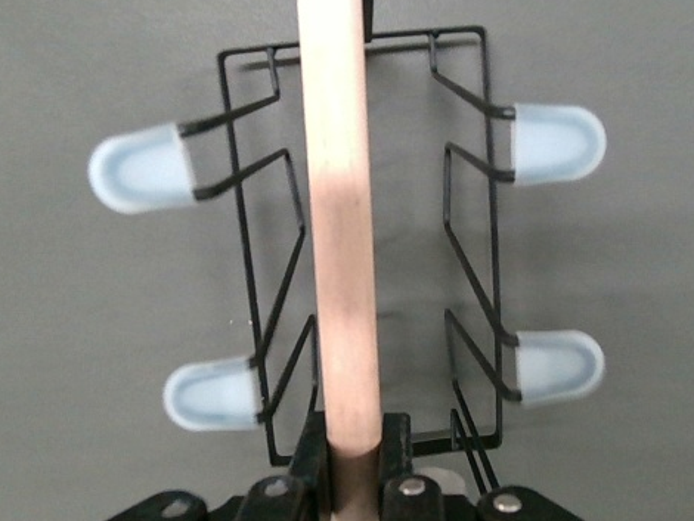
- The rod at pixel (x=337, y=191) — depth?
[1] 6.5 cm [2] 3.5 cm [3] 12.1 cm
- [3]
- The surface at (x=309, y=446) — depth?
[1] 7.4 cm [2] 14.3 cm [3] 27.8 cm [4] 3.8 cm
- [2]
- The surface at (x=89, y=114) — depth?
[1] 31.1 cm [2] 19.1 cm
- [1]
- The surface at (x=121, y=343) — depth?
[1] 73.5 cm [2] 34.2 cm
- [2]
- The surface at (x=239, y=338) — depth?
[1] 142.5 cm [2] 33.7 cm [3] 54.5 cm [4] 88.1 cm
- [2]
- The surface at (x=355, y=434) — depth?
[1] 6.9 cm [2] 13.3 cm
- [2]
